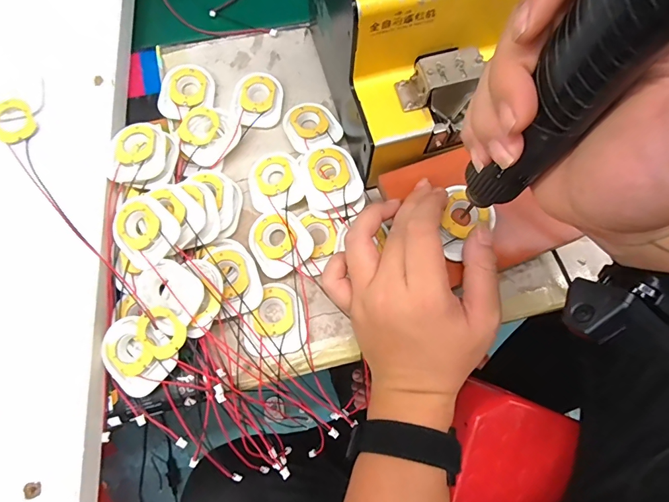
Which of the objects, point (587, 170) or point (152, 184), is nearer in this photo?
point (587, 170)

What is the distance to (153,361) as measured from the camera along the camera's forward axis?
0.30m

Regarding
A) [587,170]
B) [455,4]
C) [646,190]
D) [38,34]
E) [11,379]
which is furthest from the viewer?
[38,34]

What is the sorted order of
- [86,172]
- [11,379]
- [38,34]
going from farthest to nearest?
[38,34] → [86,172] → [11,379]

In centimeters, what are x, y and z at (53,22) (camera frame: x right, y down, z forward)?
(-27.3, -22.2, 38.1)

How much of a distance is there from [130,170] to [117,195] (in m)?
0.02

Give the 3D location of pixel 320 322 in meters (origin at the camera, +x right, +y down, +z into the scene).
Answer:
(-0.012, 0.059, 0.323)

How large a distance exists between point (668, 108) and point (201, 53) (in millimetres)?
383

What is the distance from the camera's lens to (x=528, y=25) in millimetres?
143

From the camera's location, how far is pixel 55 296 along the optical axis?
303 millimetres

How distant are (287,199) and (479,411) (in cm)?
36.5

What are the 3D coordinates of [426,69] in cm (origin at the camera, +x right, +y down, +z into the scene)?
(6.5, -12.8, 27.5)

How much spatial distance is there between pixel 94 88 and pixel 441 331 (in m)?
0.36

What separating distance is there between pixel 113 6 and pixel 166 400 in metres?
0.37

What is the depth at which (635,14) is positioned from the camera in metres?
0.12

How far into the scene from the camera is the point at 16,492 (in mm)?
259

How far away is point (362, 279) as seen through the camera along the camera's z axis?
27.5 centimetres

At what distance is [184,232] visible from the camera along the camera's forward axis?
0.31m

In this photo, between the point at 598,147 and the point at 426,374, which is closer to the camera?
the point at 598,147

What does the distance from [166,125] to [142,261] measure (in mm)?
146

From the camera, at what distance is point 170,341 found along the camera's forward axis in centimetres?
29.5

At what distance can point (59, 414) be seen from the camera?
280mm

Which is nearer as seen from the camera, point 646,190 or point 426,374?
point 646,190
